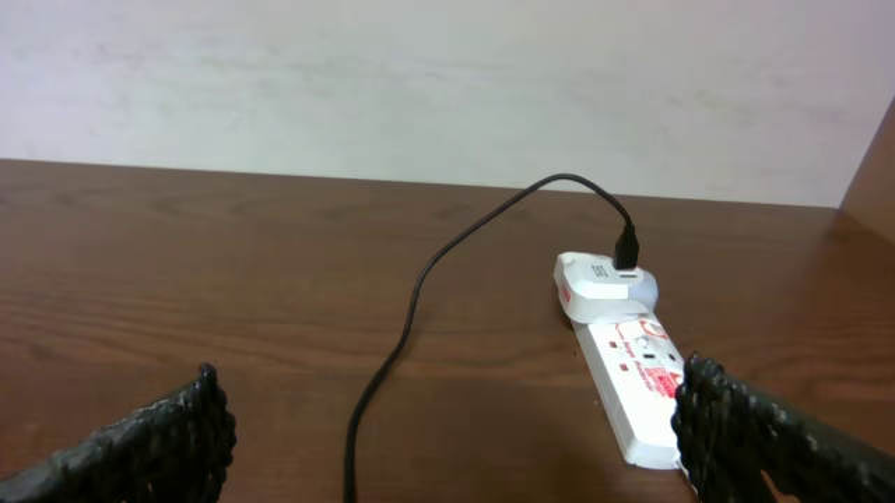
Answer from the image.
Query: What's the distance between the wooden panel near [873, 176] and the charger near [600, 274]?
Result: 0.511 m
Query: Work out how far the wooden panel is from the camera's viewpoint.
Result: 0.580 m
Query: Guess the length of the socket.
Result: 0.153 m
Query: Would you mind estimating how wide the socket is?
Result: 0.063 m
